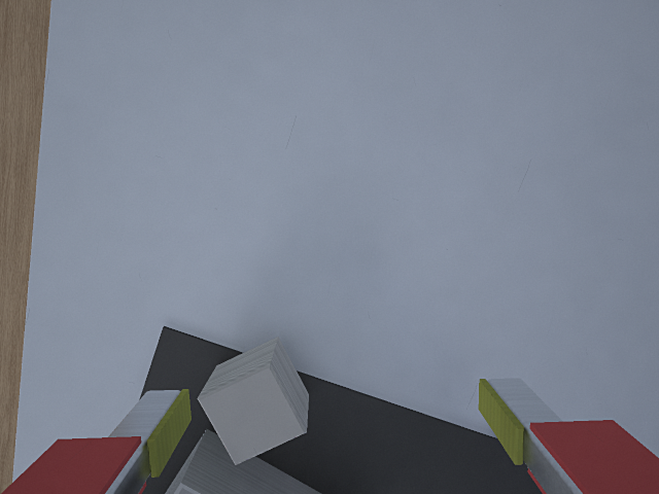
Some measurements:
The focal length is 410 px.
Prompt: Tell me how far it is between the block at column 255, row 400 and the spot at column 393, row 368. (Unit: millimeters) Tell me briefly.
Response: Around 103 mm, point to point.

Prompt: Tell me how far it is between the spot at column 266, row 47 and the spot at column 437, row 251. (Unit: millimeters) Tell me briefly.
Response: Around 174 mm, point to point.

Prompt: Tell me how far it is between the spot at column 429, row 467 and the spot at column 327, row 116. (Unit: millimeters) Tell me briefly.
Response: Around 260 mm, point to point.

Prompt: Tell me how far it is between the spot at column 331, row 464 and the spot at column 593, row 13. (Unit: millimeters) Tell me briefly.
Response: Around 352 mm, point to point.

Prompt: What distance separates the block at column 255, row 400 from the camera in millimeters? Tell me briefly.
Response: Around 241 mm.

Prompt: Is the spot at column 429, row 467 located more distant from the camera compared to the spot at column 266, row 47?
Response: Yes

Prompt: how about the spot at column 331, row 464, is it farther than 100 mm from the camera
Response: Yes

Prompt: If I'm looking through this camera, how far away is the spot at column 327, row 116 in millimeters? Tell me briefly.
Response: 269 mm.

